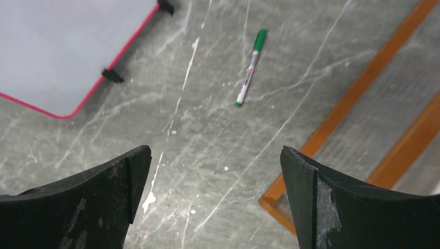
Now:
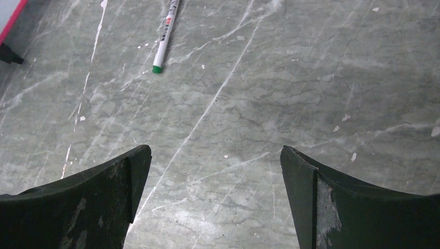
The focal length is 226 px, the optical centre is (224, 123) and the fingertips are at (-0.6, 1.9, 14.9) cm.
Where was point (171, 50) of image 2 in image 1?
[249, 91]
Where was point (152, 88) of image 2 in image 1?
[233, 117]
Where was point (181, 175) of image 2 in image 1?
[251, 180]
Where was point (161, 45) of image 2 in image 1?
[244, 88]
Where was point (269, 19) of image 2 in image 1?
[321, 80]
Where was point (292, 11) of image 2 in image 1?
[338, 78]
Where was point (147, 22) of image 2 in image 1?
[230, 66]
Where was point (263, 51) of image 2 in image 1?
[316, 102]
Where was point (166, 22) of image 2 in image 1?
[249, 71]
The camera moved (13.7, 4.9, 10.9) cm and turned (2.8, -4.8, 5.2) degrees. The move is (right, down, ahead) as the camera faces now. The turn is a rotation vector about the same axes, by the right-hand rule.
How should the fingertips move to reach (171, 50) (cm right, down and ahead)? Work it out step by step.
Match in image 1: (249, 91)
Lens distortion: small
With the camera's turn undone = (249, 91) rotated by (-2.8, 4.8, -5.2) degrees = (266, 99)
Shift in x = 266 - 171 = 95 px
Pixels from centre = 266 - 224 = 42 px
Depth = (focal length * move right - pixels from centre * move ahead) / shift = (226 * 13.7 - 42 * 10.9) / 95 = (3096.2 - 457.8) / 95 = 2638.4 / 95 = 27.8 cm
Right of the camera = (x - centre x) * depth / focal length = (171 - 224) * 27.8 / 226 = -6.5 cm
Down from the camera = (y - centre y) * depth / focal length = (50 - 123) * 27.8 / 226 = -9.0 cm
Offset = (right, down, depth) - fingertips = (-6.5, -9.0, 27.8) - (-0.6, 1.9, 14.9) = (-5.9, -10.9, 12.9) cm
Between the fingers? no
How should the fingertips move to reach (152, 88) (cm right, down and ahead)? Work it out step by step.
Match in image 1: (233, 117)
Lens distortion: small
With the camera's turn undone = (233, 117) rotated by (-2.8, 4.8, -5.2) degrees = (252, 126)
Shift in x = 252 - 152 = 100 px
Pixels from centre = 252 - 224 = 28 px
Depth = (focal length * move right - pixels from centre * move ahead) / shift = (226 * 13.7 - 28 * 10.9) / 100 = (3096.2 - 305.2) / 100 = 2791 / 100 = 27.9 cm
Right of the camera = (x - centre x) * depth / focal length = (152 - 224) * 27.9 / 226 = -8.9 cm
Down from the camera = (y - centre y) * depth / focal length = (88 - 123) * 27.9 / 226 = -4.3 cm
Offset = (right, down, depth) - fingertips = (-8.9, -4.3, 27.9) - (-0.6, 1.9, 14.9) = (-8.3, -6.2, 13.0) cm
Between the fingers? no
